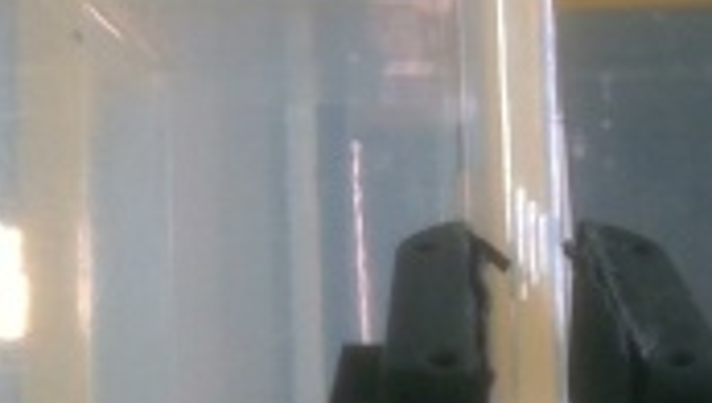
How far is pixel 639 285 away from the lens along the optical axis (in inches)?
3.15

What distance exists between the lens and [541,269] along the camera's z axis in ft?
0.29

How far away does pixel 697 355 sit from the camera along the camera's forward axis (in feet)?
0.23

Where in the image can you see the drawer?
[191, 187]

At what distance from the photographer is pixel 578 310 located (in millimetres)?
86

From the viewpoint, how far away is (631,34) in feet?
0.64

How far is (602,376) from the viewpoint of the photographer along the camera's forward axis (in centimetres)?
7.8

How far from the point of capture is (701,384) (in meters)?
0.07

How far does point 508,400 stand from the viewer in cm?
8.6
